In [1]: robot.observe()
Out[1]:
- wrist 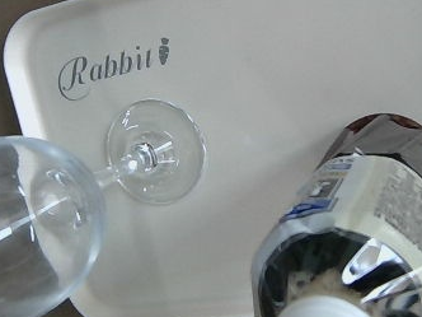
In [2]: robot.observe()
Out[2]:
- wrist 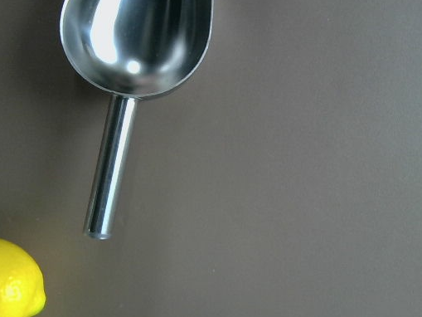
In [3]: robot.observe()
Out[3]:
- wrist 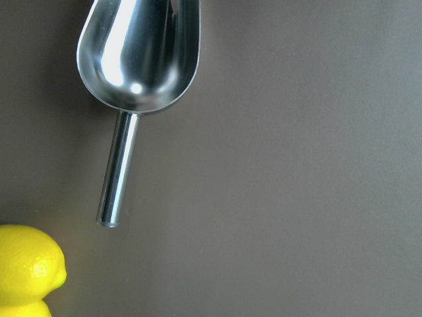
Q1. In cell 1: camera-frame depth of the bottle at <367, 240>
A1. The bottle at <367, 240> sits 170 mm from the camera.

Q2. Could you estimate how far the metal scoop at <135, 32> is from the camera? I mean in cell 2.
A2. The metal scoop at <135, 32> is at a depth of 277 mm.

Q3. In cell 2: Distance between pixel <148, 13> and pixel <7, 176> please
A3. The straight-line distance between pixel <148, 13> and pixel <7, 176> is 169 mm.

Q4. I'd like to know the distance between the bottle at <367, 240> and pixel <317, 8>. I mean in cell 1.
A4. The segment joining the bottle at <367, 240> and pixel <317, 8> has a length of 196 mm.

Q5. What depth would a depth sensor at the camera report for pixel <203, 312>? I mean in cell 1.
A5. The distance between the camera and pixel <203, 312> comes out to 402 mm.

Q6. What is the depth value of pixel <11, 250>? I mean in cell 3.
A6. Pixel <11, 250> lies at roughly 258 mm from the camera.

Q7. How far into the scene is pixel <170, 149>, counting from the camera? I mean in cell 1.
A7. Along the camera's viewing axis, pixel <170, 149> is 384 mm out.

